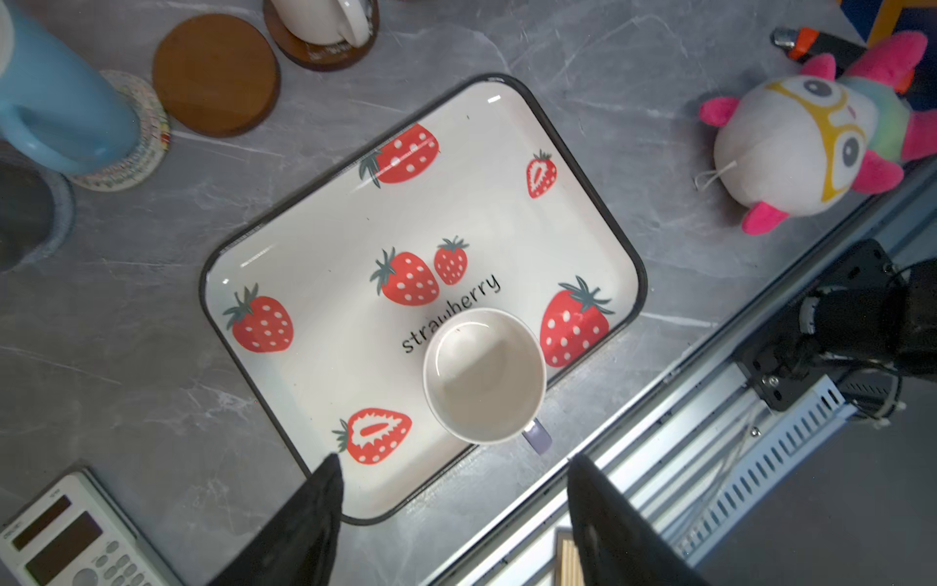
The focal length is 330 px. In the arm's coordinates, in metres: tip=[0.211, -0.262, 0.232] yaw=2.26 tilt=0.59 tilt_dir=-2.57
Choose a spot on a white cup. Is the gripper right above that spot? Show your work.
White cup: pixel (320, 21)
Going straight down, the gripper lands at: (437, 387)
Error right in the image: about -0.102 m
Error up in the image: about 0.289 m
Image right, in the arm's axes = (cos(yaw), sin(yaw)) = (cos(2.26), sin(2.26)) = (-0.636, 0.772)
Image up, in the arm's axes = (-sin(yaw), cos(yaw)) = (-0.772, -0.636)
Move = error right * image right + error up * image up = -0.102 * (-0.636, 0.772) + 0.289 * (-0.772, -0.636) = (-0.158, -0.263) m
Goal = tip + move = (0.211, -0.262) + (-0.158, -0.263) = (0.053, -0.525) m
Length of the move = sqrt((-0.158)^2 + (-0.263)^2) = 0.307 m
Lined up (within 0.02 m)? 0.307 >= 0.02, so no
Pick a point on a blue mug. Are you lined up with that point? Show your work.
Blue mug: pixel (70, 123)
Going straight down, the gripper lands at: (437, 387)
Error right in the image: about -0.273 m
Error up in the image: about 0.182 m
Image right, in the arm's axes = (cos(yaw), sin(yaw)) = (cos(2.26), sin(2.26)) = (-0.636, 0.772)
Image up, in the arm's axes = (-sin(yaw), cos(yaw)) = (-0.772, -0.636)
Move = error right * image right + error up * image up = -0.273 * (-0.636, 0.772) + 0.182 * (-0.772, -0.636) = (0.033, -0.327) m
Goal = tip + move = (0.211, -0.262) + (0.033, -0.327) = (0.244, -0.589) m
Length of the move = sqrt(0.033^2 + (-0.327)^2) = 0.329 m
Lined up (within 0.02 m)? 0.329 >= 0.02, so no
